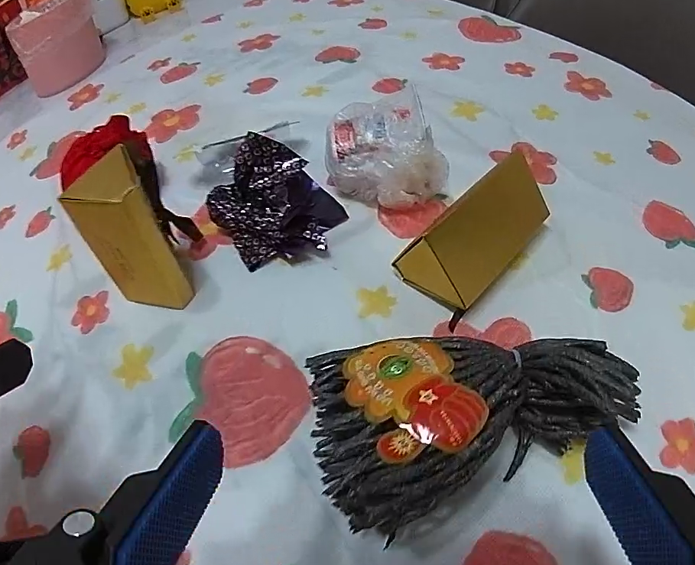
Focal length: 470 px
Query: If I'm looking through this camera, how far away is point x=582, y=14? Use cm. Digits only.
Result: 72.2
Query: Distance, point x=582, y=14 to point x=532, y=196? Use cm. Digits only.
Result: 73.2
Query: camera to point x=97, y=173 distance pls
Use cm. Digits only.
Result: 22.8
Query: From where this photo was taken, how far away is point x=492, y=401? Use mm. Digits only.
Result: 181
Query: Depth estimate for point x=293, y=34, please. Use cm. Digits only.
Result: 52.9
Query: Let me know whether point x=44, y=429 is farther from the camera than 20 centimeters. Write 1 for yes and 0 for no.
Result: 1
